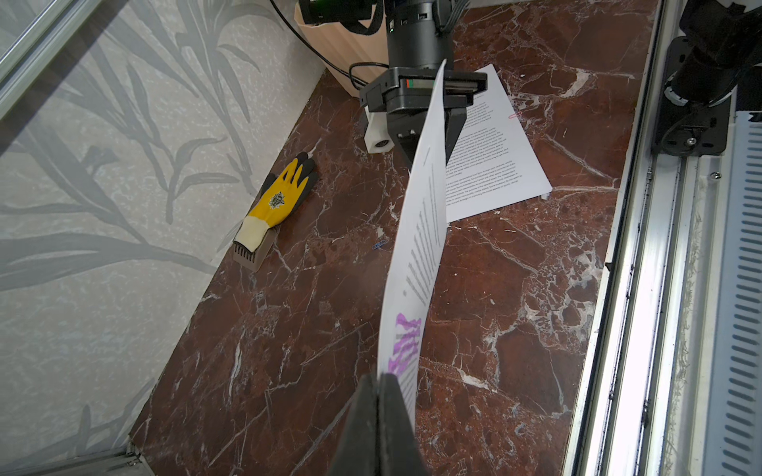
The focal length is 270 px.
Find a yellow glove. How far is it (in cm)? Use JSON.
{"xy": [279, 200], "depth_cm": 60.2}
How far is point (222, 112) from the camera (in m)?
0.598
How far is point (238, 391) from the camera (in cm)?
49.6
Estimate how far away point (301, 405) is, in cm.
44.3
